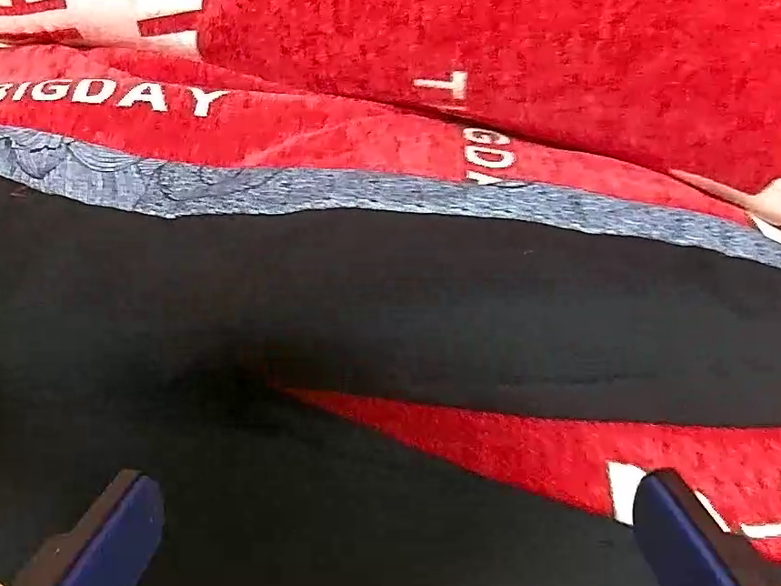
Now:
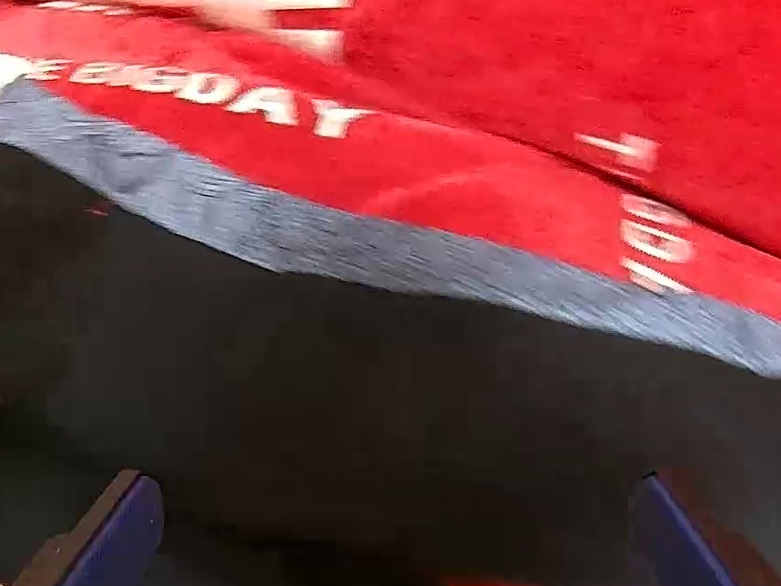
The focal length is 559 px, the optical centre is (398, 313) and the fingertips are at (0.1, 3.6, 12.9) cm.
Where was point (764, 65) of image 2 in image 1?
out of view
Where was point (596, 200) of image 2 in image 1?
[433, 132]
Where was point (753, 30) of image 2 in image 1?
out of view
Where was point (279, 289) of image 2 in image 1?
[177, 230]
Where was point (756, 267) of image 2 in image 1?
[581, 162]
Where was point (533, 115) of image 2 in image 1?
[368, 71]
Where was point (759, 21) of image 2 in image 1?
out of view
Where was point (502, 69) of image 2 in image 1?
[338, 38]
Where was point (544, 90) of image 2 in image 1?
[375, 49]
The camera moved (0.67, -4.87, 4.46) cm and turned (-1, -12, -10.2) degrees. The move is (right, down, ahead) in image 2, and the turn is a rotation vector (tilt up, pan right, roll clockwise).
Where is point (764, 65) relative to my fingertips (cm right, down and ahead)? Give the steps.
In image 1: out of view, so can't triangulate
Depth ≈ 19.5 cm
Right of the camera ≈ 16.6 cm
Down from the camera ≈ -11.2 cm
Offset = (right, down, depth) − fingertips = (16.6, -11.2, 19.5) − (0.1, 3.6, 12.9) = (16.5, -14.8, 6.6) cm
Would closing now pinch that exact spot? no
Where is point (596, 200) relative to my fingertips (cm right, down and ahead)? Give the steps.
In image 1: (433, 132)
Lens distortion: small
With the camera's turn undone = (433, 132) rotated by (1, 12, 10.2) degrees = (588, 133)
Parallax in y = 133 − 200 = -67 px
Pixels from centre = 133 − 313 = -180 px
Depth = (focal length × move down − pixels from centre × move ahead) ÷ parallax = (559 × (-4.87) − (-180) × 4.46) ÷ (-67) = (-2722.33 − (-802.8)) ÷ (-67) = -1919.53 ÷ (-67) = 28.6 cm
Right of the camera ≈ 10.8 cm
Down from the camera ≈ -6.2 cm
Offset = (right, down, depth) − fingertips = (10.8, -6.2, 28.6) − (0.1, 3.6, 12.9) = (10.7, -9.8, 15.7) cm
Would closing now pinch that exact spot? no
